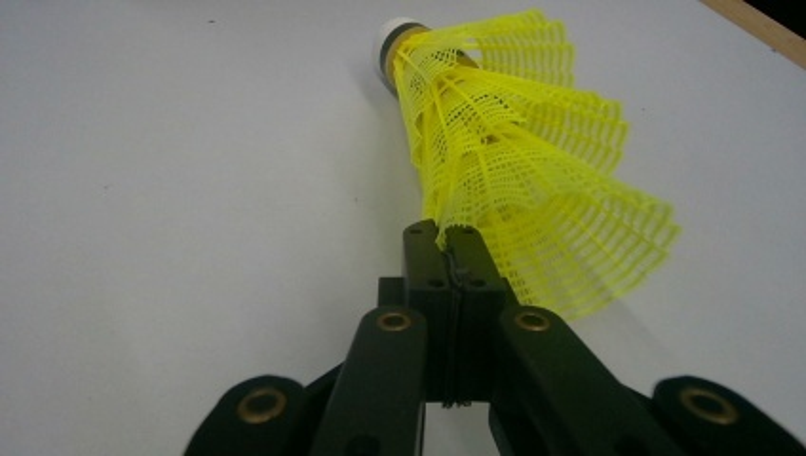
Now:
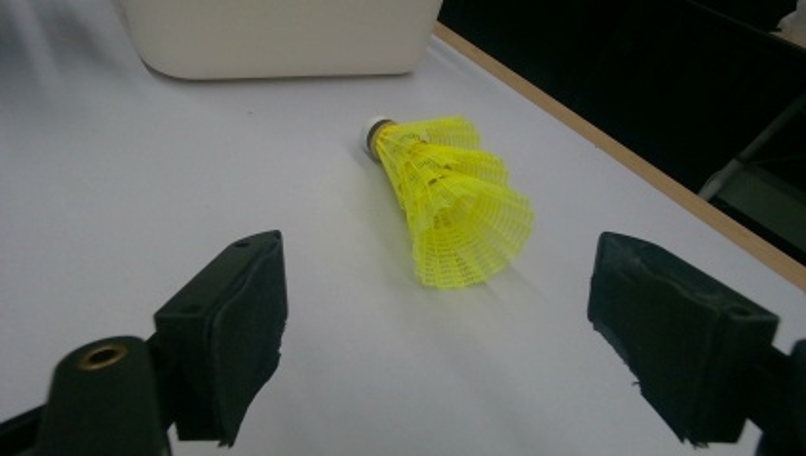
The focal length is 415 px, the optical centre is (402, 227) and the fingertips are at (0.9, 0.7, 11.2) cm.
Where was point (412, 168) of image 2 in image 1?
[439, 121]
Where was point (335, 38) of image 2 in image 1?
out of view
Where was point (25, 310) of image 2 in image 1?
out of view
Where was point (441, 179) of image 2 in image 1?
[484, 149]
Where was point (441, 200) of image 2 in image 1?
[471, 200]
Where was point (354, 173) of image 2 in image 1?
[359, 116]
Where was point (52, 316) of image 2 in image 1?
out of view
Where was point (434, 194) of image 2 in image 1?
[462, 185]
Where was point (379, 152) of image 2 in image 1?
[395, 81]
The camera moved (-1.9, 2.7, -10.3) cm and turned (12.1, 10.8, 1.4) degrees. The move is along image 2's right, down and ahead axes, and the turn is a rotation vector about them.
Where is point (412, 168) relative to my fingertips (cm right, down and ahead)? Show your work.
Match in image 1: (439, 121)
Lens distortion: small
With the camera's turn undone = (439, 121) rotated by (-12.1, -10.8, -1.4) degrees = (359, 211)
Parallax in x = 359 - 412 = -53 px
Pixels from centre = 359 - 402 = -43 px
Depth = (focal length * move right - pixels from centre * move ahead) / parallax = (415 * (-1.9) - (-43) * (-10.3)) / (-53) = (-788.5 - 442.9) / (-53) = -1231.4 / (-53) = 23.2 cm
Right of the camera = (x - centre x) * depth / focal length = (412 - 402) * 23.2 / 415 = 0.6 cm
Down from the camera = (y - centre y) * depth / focal length = (168 - 227) * 23.2 / 415 = -3.3 cm
From the fingertips = (right, down, depth) - fingertips = (0.6, -3.3, 23.2) - (0.9, 0.7, 11.2) = (-0.3, -4.0, 12.0) cm
Between the fingers? no
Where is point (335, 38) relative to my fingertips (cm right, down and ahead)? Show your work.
Match in image 1: out of view, so can't triangulate
Depth: about 32.4 cm
Right of the camera = (x - centre x) * depth / focal length = (335 - 402) * 32.4 / 415 = -5.2 cm
Down from the camera = (y - centre y) * depth / focal length = (38 - 227) * 32.4 / 415 = -14.8 cm
From the fingertips = (right, down, depth) - fingertips = (-5.2, -14.8, 32.4) - (0.9, 0.7, 11.2) = (-6.1, -15.5, 21.2) cm
Between the fingers? no
